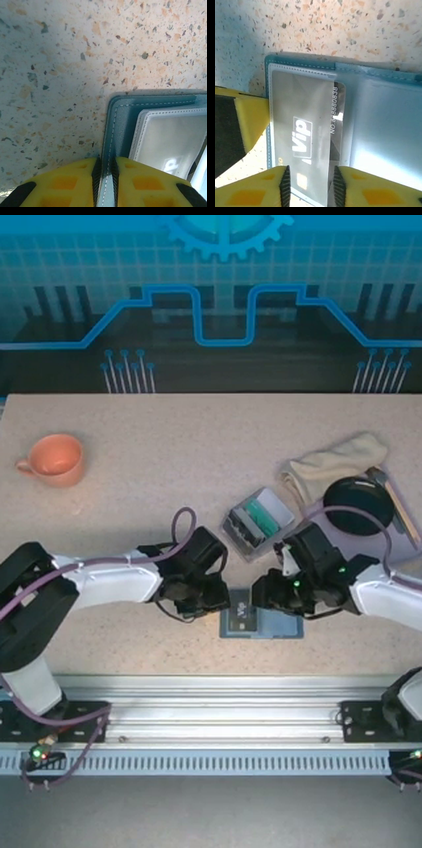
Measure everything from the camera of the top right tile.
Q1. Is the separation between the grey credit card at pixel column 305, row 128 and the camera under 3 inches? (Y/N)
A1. N

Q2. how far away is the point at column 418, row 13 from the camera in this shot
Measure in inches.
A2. The camera is 3.6 inches from the point at column 418, row 13.

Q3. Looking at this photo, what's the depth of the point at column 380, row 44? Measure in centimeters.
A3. 10.5 centimeters or so.

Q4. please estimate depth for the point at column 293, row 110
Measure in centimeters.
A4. About 13.6 centimeters.

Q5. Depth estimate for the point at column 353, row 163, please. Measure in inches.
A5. That's 4.8 inches.

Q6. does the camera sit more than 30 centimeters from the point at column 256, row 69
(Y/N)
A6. N

